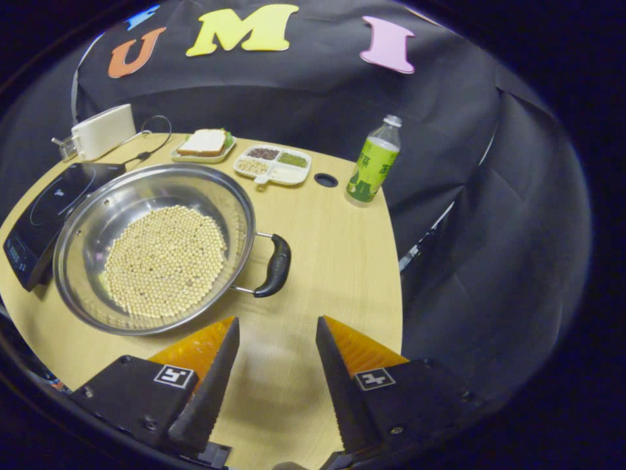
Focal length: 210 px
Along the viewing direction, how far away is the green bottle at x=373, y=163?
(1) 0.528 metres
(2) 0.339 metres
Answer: 2
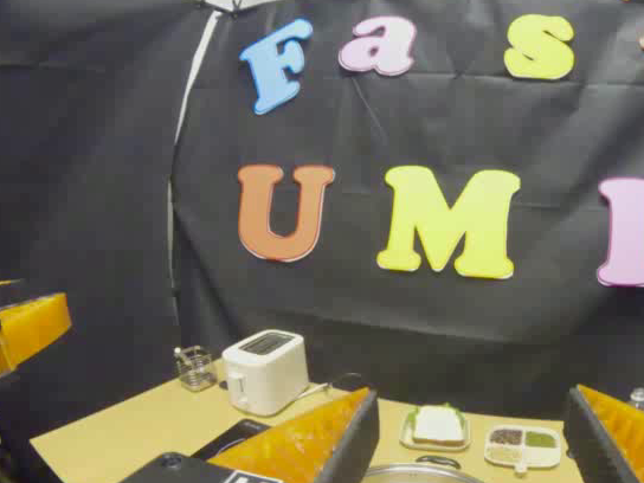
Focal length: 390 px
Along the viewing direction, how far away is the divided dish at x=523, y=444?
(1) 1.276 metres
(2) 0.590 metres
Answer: 2
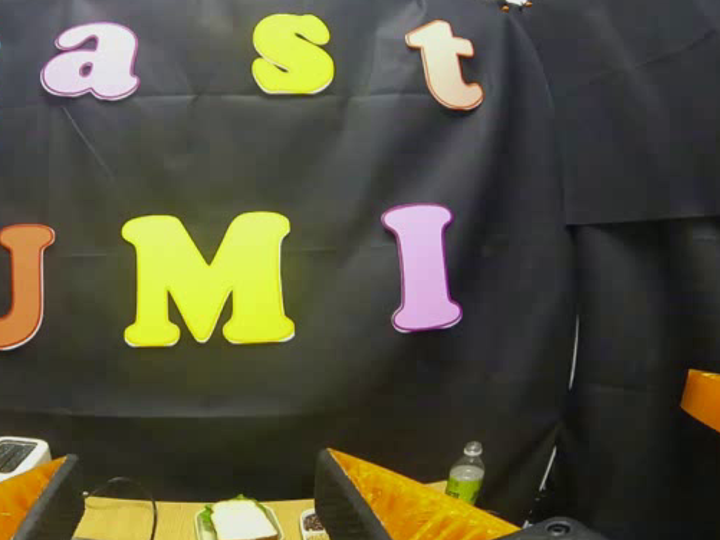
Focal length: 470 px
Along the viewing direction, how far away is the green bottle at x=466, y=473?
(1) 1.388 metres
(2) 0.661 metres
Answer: 2
